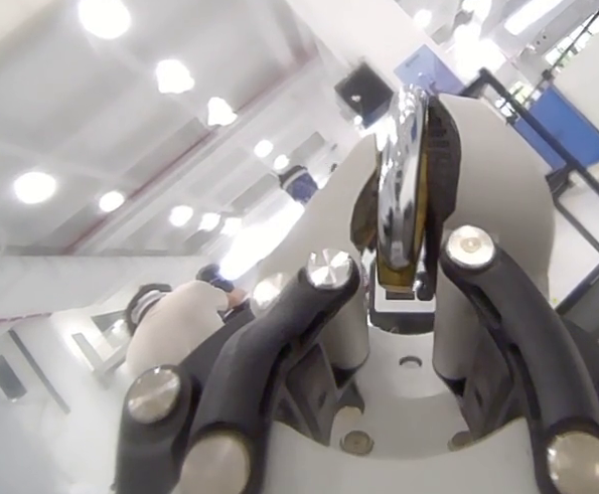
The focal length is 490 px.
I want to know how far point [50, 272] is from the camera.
5988 millimetres
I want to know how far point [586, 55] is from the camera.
2995 millimetres
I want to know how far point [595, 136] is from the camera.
3517 millimetres
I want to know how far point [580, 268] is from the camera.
2787 millimetres
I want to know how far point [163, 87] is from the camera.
4899 millimetres
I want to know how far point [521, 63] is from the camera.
5183 millimetres
